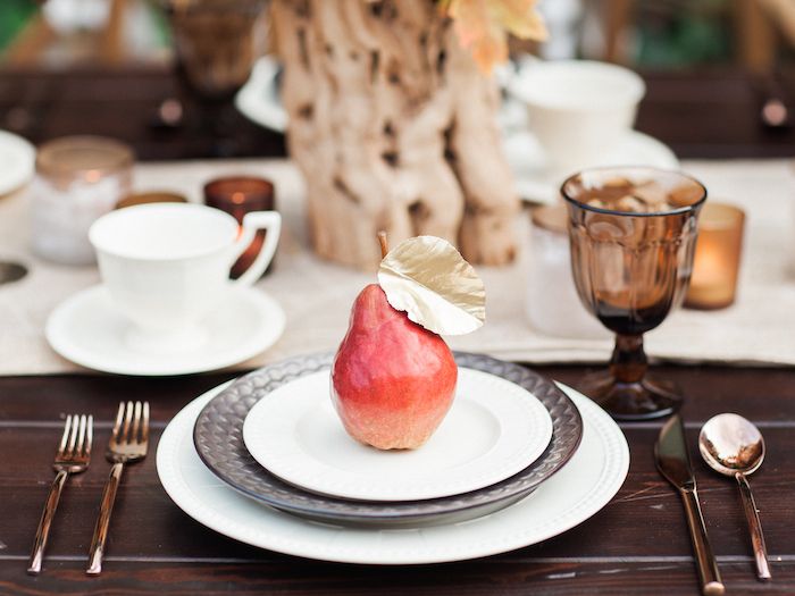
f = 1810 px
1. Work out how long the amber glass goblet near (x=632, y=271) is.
Estimated 0.16 metres.
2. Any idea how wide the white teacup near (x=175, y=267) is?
0.10 metres wide.
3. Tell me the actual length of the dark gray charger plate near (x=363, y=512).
It comes to about 0.21 metres.
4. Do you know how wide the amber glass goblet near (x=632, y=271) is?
I'd estimate 0.07 metres.
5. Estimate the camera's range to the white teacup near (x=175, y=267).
Roughly 1.19 metres from the viewpoint.
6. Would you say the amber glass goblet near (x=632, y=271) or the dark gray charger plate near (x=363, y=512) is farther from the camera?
The amber glass goblet is more distant.
